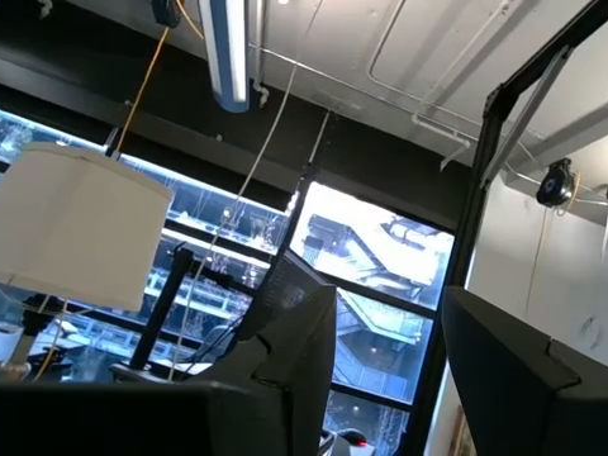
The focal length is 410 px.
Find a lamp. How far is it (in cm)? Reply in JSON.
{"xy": [58, 238], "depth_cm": 54.0}
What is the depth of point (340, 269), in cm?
370.6
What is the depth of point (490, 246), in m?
3.469
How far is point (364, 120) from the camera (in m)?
3.900
